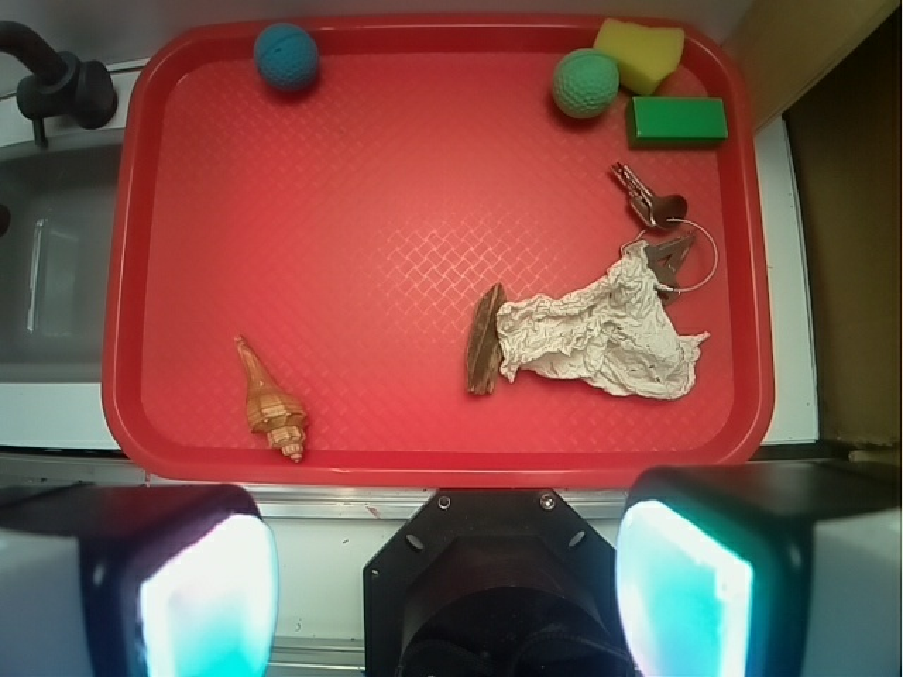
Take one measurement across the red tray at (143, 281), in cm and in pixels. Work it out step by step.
Physical span ≈ 41.7 cm
Edges: (113, 247), (762, 253)
Span in the image = √((762 - 113)² + (253 - 247)²) = 649 px
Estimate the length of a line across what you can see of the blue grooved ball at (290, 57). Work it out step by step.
Physical span ≈ 4.3 cm
Edges: (254, 57), (319, 57)
Span in the image = 319 - 254 = 65 px
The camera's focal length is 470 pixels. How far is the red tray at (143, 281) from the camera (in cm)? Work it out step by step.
Distance = focal length · physical span / span in the image = 470 · 41.7 / 649 = 30.2 cm
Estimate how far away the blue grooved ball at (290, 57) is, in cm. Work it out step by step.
Distance = focal length · physical span / span in the image = 470 · 4.3 / 65 = 31.1 cm
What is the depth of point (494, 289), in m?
0.290
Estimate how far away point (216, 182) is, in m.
0.311
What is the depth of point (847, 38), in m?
0.205
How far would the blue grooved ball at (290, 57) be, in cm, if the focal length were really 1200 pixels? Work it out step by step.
Distance = focal length · physical span / span in the image = 1200 · 4.3 / 65 = 79.4 cm
